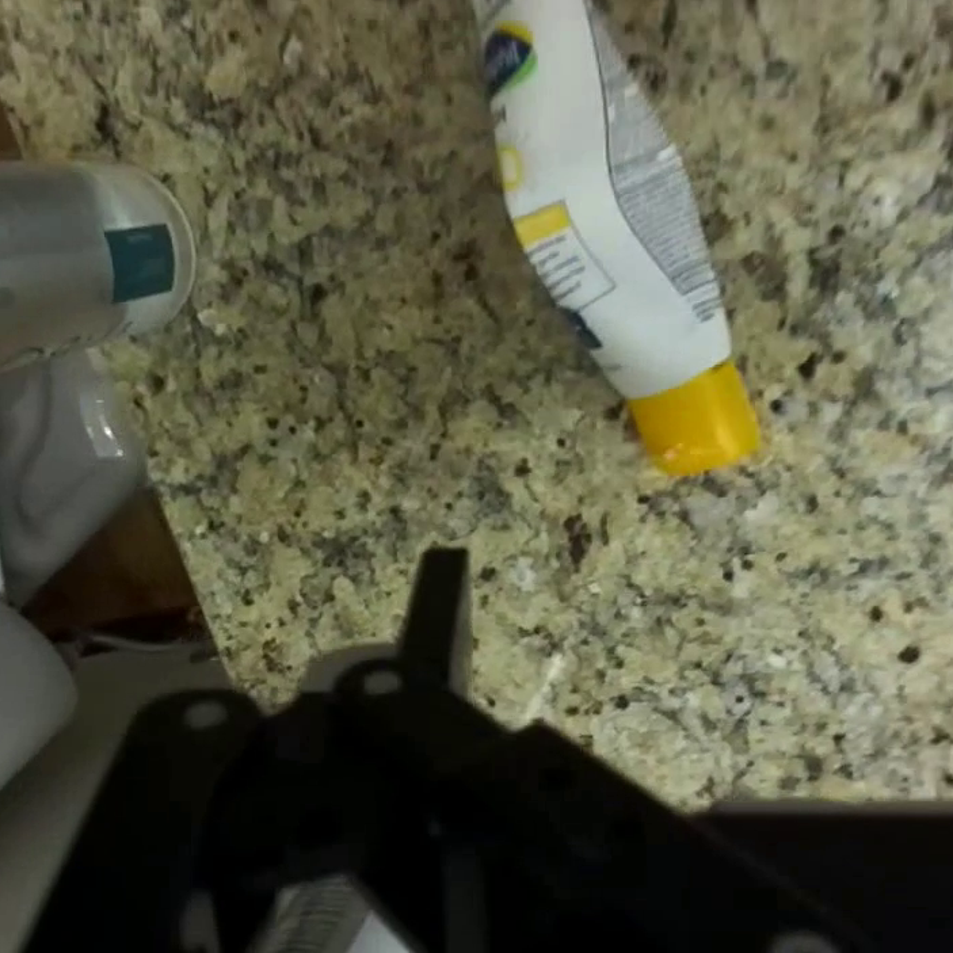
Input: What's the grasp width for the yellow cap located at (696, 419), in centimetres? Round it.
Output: ~3 cm
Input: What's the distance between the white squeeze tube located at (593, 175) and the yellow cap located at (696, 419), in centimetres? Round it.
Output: ~7 cm
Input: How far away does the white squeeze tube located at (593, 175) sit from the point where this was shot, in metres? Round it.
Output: ~0.27 m
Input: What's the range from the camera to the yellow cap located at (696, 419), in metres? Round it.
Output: ~0.28 m
